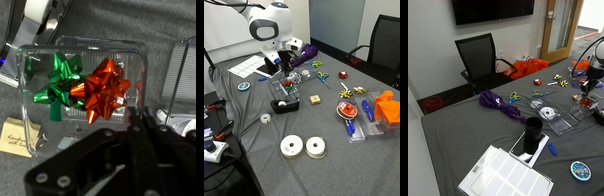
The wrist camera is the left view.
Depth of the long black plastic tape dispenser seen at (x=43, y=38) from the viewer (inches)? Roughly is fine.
10

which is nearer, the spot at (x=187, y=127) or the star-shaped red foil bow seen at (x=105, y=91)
star-shaped red foil bow seen at (x=105, y=91)

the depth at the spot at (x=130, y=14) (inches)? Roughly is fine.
11

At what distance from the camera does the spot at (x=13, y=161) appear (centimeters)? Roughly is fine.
35

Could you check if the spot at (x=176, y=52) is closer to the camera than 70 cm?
Yes

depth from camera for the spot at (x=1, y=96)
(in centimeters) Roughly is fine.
31

